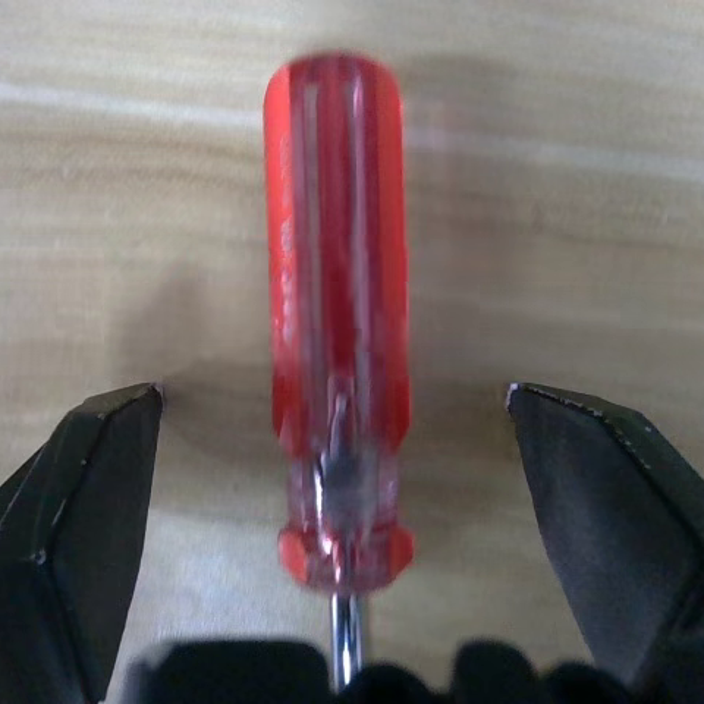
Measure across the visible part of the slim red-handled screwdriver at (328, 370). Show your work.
True size ~ 2.3 cm
Endpoints: (273, 372), (408, 369)
Apparent size = sqrt((408 - 273)**2 + (372 - 369)**2) = 135 px
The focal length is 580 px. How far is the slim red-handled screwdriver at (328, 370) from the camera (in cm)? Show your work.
Distance = focal length * true size / apparent size = 580 * 2.3 / 135 = 9.9 cm
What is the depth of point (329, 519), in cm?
9.5
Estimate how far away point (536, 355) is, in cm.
11.2
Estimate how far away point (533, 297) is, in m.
0.112
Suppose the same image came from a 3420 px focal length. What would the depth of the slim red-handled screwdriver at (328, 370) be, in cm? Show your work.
Distance = focal length * true size / apparent size = 3420 * 2.3 / 135 = 58.3 cm
